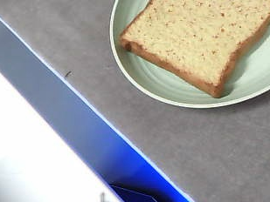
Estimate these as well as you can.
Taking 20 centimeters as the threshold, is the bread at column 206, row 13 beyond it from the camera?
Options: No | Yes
Yes
